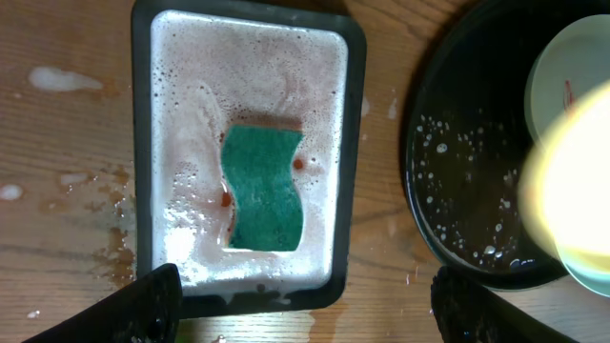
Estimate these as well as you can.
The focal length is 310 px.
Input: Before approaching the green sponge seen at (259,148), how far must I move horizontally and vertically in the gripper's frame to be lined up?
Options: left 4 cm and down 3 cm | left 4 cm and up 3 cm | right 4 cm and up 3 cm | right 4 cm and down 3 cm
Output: left 4 cm and down 3 cm
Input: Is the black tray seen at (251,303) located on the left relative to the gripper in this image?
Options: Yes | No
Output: Yes
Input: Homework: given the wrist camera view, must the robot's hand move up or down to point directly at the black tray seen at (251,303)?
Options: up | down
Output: down
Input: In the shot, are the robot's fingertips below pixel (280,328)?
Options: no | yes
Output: no
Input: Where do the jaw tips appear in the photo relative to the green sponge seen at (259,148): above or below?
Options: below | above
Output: below
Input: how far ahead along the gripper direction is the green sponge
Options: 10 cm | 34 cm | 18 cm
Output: 18 cm
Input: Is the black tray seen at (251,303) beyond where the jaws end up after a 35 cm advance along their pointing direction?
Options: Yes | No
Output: No
